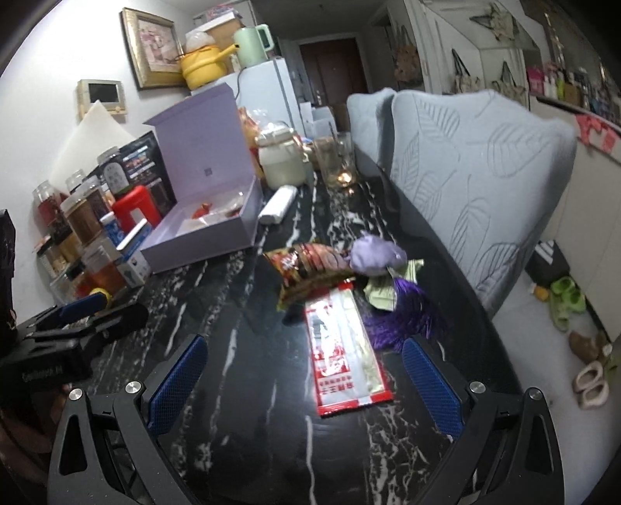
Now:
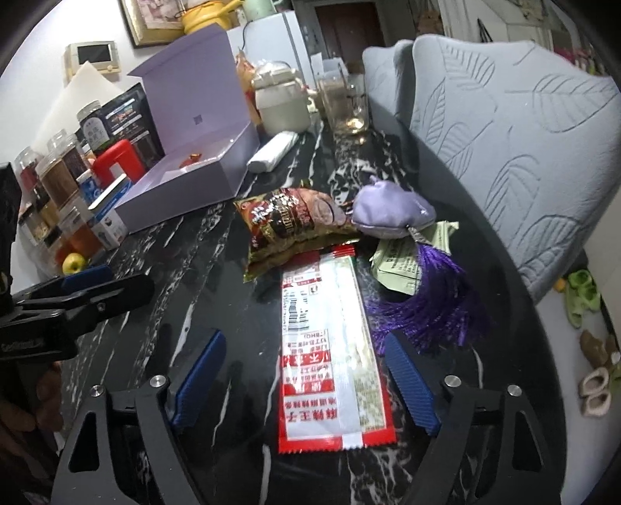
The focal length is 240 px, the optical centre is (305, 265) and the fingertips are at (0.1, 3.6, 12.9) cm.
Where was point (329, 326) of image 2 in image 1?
[341, 334]
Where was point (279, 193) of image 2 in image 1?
[300, 248]
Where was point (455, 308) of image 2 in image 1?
[421, 316]
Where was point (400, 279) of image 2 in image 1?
[384, 301]
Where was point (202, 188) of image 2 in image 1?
[224, 238]
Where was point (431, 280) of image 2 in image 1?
[403, 300]
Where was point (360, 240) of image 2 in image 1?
[356, 278]
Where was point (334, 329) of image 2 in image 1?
[345, 335]
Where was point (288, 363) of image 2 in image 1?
[318, 358]
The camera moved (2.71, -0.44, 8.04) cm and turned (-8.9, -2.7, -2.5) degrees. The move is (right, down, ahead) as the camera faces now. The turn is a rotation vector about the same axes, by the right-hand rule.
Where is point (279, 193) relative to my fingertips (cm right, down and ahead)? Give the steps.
In image 1: (300, 248)
Lens distortion: small
Corrected for the turn = (300, 248) rotated by (8.9, 2.7, 2.5) degrees = (313, 210)
Parallax in x = 313 − 279 = 34 px
Pixels from centre = 313 − 305 = 8 px
Depth = (focal length × move right − pixels from centre × move ahead) ÷ parallax = (240 × 2.71 − 8 × 8.04) ÷ 34 = (650.4 − 64.32) ÷ 34 = 586.08 ÷ 34 = 17.2 cm
Right of the camera = (x − centre x) × depth ÷ focal length = (279 − 305) × 17.2 ÷ 240 = -1.9 cm
Down from the camera = (y − centre y) × depth ÷ focal length = (193 − 265) × 17.2 ÷ 240 = -5.2 cm
Offset = (right, down, depth) − fingertips = (-1.9, -5.2, 17.2) − (0.1, 3.6, 12.9) = (-2.0, -8.8, 4.3) cm
Between the fingers? no
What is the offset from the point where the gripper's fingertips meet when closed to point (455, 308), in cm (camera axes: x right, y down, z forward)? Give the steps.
In image 1: (421, 316)
Lens distortion: too large to triangulate
Depth ≈ 12.0 cm
Right of the camera ≈ 8.9 cm
Down from the camera ≈ 2.5 cm
Offset = (right, down, depth) − fingertips = (8.9, 2.5, 12.0) − (0.1, 3.6, 12.9) = (8.8, -1.1, -0.9) cm
Between the fingers? no
